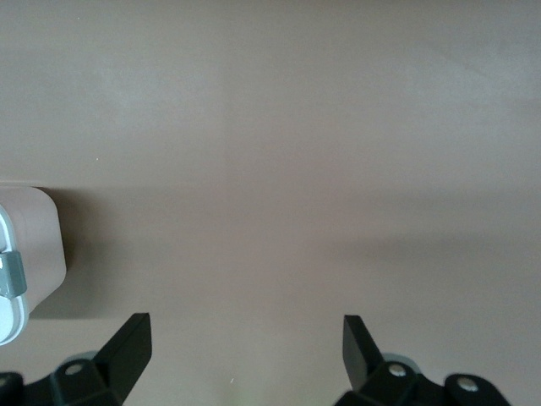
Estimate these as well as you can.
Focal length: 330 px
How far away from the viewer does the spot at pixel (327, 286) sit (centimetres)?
59.5 cm from the camera.
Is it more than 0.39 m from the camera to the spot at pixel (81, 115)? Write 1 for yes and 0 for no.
1
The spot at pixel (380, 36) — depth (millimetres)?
It's 502 mm away.
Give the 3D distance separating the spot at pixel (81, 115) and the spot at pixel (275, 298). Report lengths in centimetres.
Roughly 46.3 cm.
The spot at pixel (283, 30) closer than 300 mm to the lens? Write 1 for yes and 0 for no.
0
